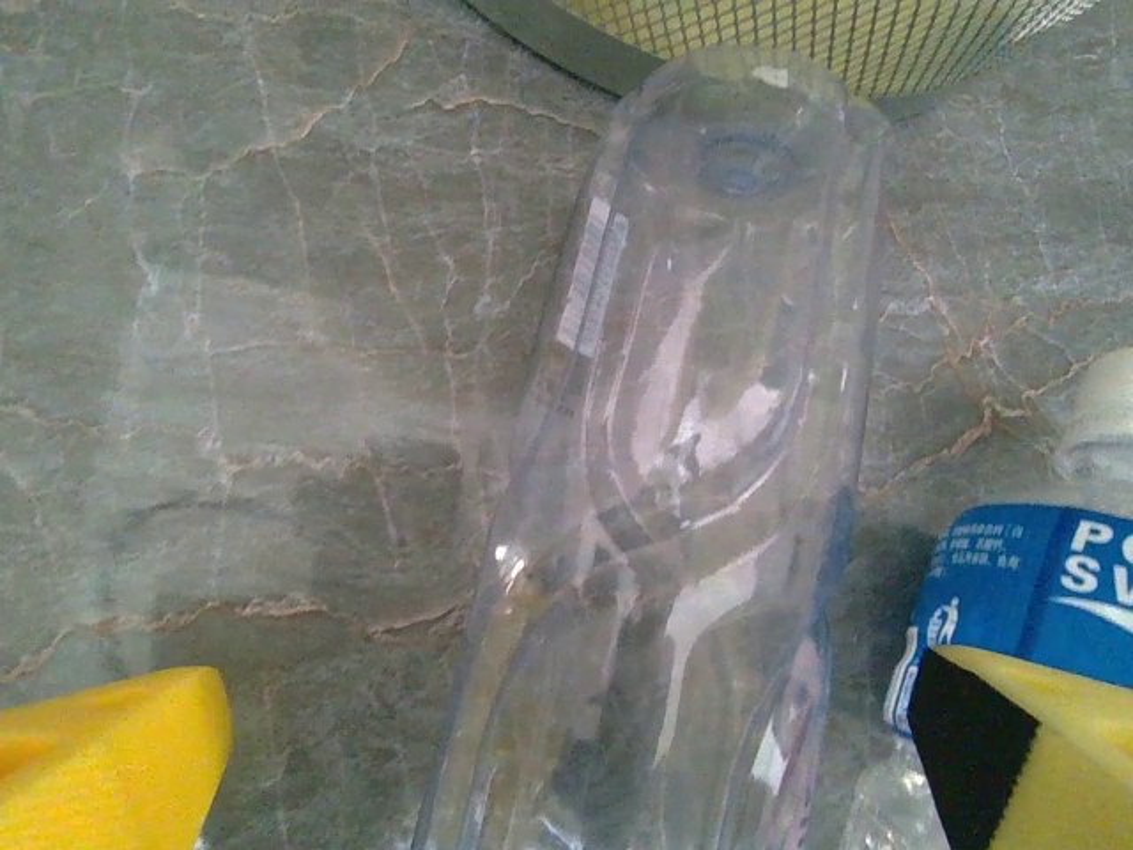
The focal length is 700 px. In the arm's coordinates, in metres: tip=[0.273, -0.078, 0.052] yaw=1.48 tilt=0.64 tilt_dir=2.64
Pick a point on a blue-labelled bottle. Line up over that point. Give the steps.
Blue-labelled bottle: pixel (1027, 576)
Spot straight below the gripper: (507, 634)
Offset right in the picture ≈ 0.081 m
Offset up in the picture ≈ 0.010 m
Picture right, in the arm's axes = (cos(yaw), sin(yaw)) = (cos(1.48), sin(1.48)) = (0.091, 0.996)
Picture up, in the arm's axes = (-sin(yaw), cos(yaw)) = (-0.996, 0.091)
Move = offset right × picture right + offset up × picture up = 0.081 × (0.091, 0.996) + 0.010 × (-0.996, 0.091) = (-0.003, 0.082) m
Target = tip + move = (0.273, -0.078) + (-0.003, 0.082) = (0.270, 0.004) m
Length of the move = √((-0.003)² + 0.082²) = 0.082 m
Lined up to begin with (within 0.02 m)? 0.082 ≥ 0.02, so no
